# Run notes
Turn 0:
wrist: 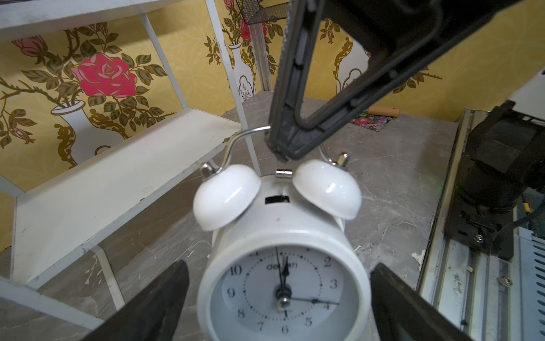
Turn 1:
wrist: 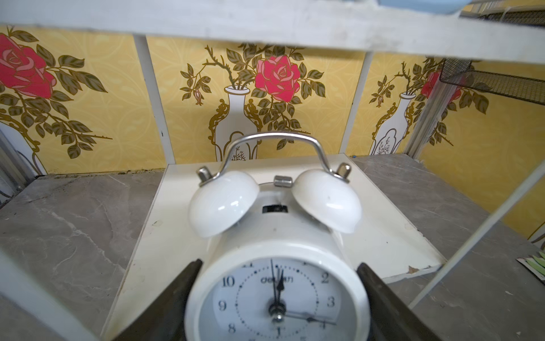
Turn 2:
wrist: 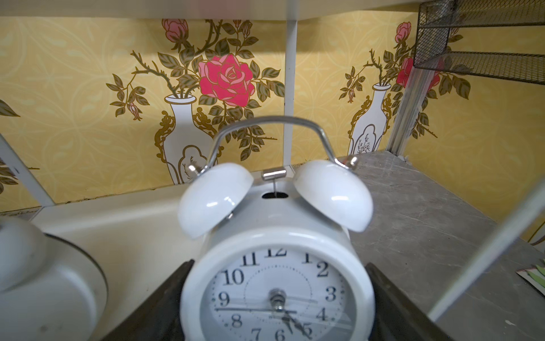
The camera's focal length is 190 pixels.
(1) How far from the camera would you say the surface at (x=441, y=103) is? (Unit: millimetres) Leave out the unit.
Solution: 537
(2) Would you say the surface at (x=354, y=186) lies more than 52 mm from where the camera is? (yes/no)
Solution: Yes.
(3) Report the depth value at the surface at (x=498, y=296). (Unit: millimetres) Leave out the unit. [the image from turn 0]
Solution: 230
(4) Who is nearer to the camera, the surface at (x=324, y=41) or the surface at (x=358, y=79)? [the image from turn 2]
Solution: surface at (x=324, y=41)
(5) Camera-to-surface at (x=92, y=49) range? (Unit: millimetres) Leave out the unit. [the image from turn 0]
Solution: 476
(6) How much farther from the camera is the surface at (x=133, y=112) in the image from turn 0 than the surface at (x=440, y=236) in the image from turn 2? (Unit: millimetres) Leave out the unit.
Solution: 208
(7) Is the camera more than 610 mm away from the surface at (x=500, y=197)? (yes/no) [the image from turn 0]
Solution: No.
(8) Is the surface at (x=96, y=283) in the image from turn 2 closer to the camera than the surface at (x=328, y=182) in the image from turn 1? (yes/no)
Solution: No.
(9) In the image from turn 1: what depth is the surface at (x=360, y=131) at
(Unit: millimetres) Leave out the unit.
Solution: 665
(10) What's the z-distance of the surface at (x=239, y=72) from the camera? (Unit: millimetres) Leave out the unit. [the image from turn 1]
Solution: 483
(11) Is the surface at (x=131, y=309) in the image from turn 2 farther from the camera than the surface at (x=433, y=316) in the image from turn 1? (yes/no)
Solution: No.
